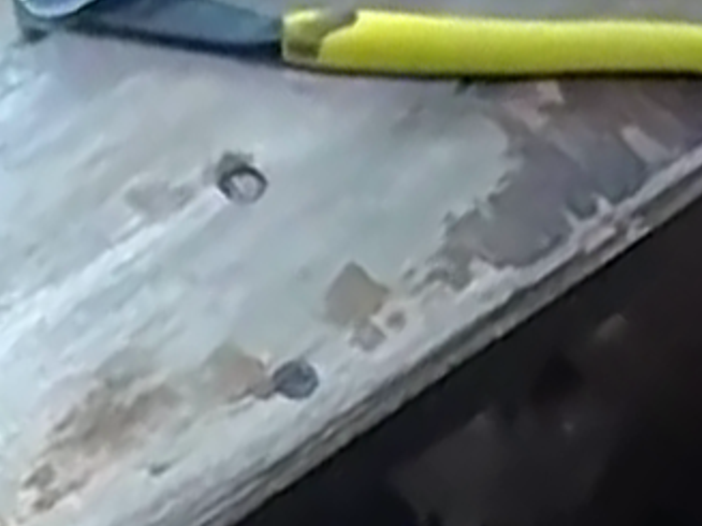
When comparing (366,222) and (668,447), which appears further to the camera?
(668,447)

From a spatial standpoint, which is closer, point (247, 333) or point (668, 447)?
point (247, 333)

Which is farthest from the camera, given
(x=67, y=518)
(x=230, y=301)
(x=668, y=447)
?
(x=668, y=447)

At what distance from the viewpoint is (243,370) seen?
0.324 m

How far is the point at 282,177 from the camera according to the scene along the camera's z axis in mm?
352

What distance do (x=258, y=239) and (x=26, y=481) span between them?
0.235 feet

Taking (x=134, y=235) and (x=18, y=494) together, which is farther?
(x=134, y=235)

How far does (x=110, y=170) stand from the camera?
352 millimetres

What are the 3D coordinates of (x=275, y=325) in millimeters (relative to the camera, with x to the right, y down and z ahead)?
(-15, 13, 330)

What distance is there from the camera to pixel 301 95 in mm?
366

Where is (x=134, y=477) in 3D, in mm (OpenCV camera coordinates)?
(-41, 41, 309)

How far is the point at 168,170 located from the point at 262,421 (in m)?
0.066

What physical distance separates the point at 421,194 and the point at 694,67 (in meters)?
0.070

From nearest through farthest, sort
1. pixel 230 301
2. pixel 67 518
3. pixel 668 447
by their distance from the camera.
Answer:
pixel 67 518
pixel 230 301
pixel 668 447

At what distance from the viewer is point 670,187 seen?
35.8cm

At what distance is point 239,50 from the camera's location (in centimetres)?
36.7

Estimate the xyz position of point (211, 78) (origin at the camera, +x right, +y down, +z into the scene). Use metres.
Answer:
(-0.032, -0.042, 0.365)

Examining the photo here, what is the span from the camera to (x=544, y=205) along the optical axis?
13.71 inches

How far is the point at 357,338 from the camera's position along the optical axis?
0.328 m

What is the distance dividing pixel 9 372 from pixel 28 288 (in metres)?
0.020

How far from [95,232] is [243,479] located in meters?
0.066

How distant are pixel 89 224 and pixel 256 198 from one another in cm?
3.6

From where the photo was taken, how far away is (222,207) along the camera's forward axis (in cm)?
34.7
